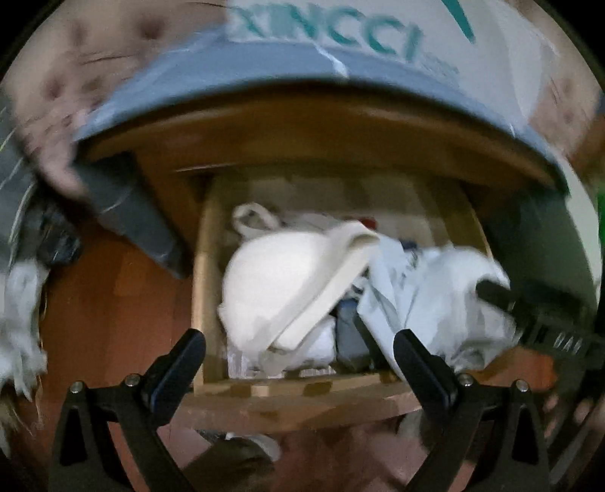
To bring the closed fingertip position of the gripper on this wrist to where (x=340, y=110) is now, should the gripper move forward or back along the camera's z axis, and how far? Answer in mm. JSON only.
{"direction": "back", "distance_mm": 25}

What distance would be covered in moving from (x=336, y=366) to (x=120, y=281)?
2.076 ft

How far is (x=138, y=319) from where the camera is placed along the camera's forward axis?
1.599 ft

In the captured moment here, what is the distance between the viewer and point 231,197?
0.325m

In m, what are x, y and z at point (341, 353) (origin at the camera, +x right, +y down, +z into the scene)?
(0.041, 0.091, 0.215)

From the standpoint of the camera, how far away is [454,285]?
0.164 m

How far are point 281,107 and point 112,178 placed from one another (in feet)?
0.498

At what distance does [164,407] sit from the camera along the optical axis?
60 mm

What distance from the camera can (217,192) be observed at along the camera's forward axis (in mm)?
265

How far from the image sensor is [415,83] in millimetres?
86

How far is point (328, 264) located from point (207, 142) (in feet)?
0.434

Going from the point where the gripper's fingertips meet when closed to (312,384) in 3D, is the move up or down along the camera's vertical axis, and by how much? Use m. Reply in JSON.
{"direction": "down", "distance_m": 0.070}

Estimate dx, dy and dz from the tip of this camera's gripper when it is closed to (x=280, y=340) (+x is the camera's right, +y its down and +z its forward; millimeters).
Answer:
(-13, 19, 21)

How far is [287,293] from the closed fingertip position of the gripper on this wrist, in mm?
46

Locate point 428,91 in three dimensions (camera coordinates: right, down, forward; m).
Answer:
(0.070, -0.091, 0.085)

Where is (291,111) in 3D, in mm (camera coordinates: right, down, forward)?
(-4, -79, 105)

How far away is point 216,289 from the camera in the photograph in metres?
0.244

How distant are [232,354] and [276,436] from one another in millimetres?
312

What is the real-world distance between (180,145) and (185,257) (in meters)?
0.234

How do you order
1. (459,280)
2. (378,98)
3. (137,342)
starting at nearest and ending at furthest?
(378,98) → (459,280) → (137,342)

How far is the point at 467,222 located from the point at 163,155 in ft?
1.264

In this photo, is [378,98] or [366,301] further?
[366,301]

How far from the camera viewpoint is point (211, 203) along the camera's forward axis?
24.5 cm

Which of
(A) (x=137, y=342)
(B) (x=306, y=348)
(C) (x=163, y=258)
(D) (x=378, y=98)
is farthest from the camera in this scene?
(A) (x=137, y=342)

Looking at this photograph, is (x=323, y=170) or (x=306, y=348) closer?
(x=306, y=348)

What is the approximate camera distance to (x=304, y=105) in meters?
0.103

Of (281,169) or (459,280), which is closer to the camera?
(459,280)
